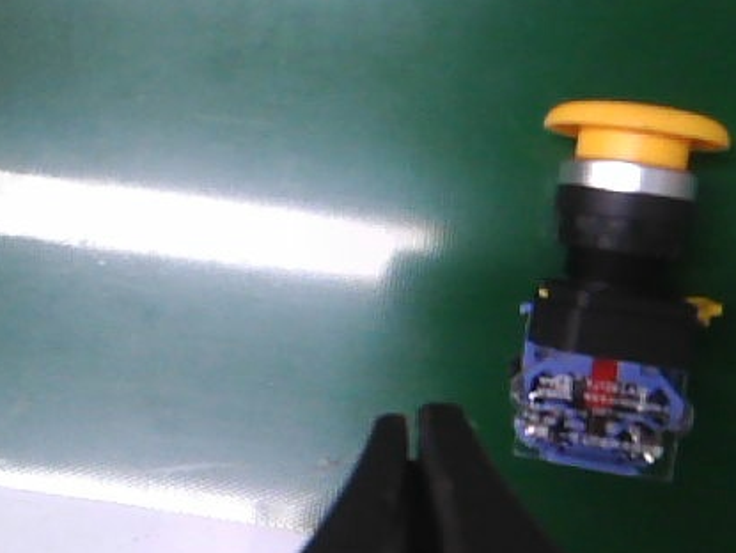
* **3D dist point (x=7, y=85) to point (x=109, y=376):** 7.6 cm
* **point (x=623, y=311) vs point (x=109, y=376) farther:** point (x=109, y=376)
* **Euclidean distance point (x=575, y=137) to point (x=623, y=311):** 4.8 cm
